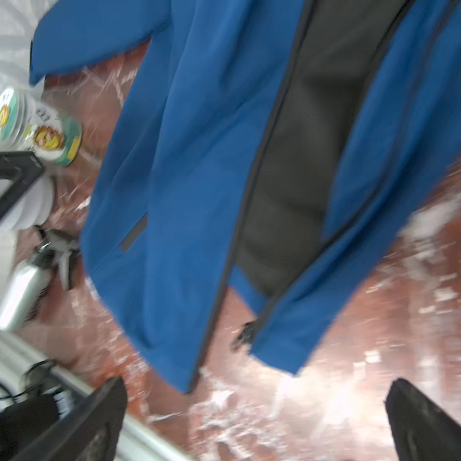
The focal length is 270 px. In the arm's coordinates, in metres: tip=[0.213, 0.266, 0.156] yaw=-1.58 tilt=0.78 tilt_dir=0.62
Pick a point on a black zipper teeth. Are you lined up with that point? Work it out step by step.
Black zipper teeth: at (248, 335)
Spot straight below the gripper: (338, 325)
Error right in the picture ≈ -0.063 m
Error up in the picture ≈ -0.007 m
Picture right, in the arm's axes = (cos(yaw), sin(yaw)) = (cos(-1.58), sin(-1.58)) = (-0.009, -1.000)
Picture up, in the arm's axes = (-sin(yaw), cos(yaw)) = (1.000, -0.009)
Move = error right · picture right + error up · picture up = -0.063 · (-0.009, -1.000) + (-0.007) · (1.000, -0.009) = (-0.006, 0.063) m
New position = tip + move = (0.213, 0.266) + (-0.006, 0.063) = (0.207, 0.329) m
Length of the move = √((-0.006)² + 0.063²) = 0.063 m
Lined up (within 0.02 m)? 0.063 ≥ 0.02, so no
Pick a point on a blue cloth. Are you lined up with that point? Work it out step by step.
Blue cloth: at (187, 135)
Spot straight below the gripper: (338, 325)
Error right in the picture ≈ -0.124 m
Error up in the picture ≈ 0.165 m
Picture right, in the arm's axes = (cos(yaw), sin(yaw)) = (cos(-1.58), sin(-1.58)) = (-0.009, -1.000)
Picture up, in the arm's axes = (-sin(yaw), cos(yaw)) = (1.000, -0.009)
Move = error right · picture right + error up · picture up = -0.124 · (-0.009, -1.000) + 0.165 · (1.000, -0.009) = (0.166, 0.123) m
New position = tip + move = (0.213, 0.266) + (0.166, 0.123) = (0.379, 0.389) m
Length of the move = √(0.166² + 0.123²) = 0.207 m
Lined up (within 0.02 m)? 0.207 ≥ 0.02, so no
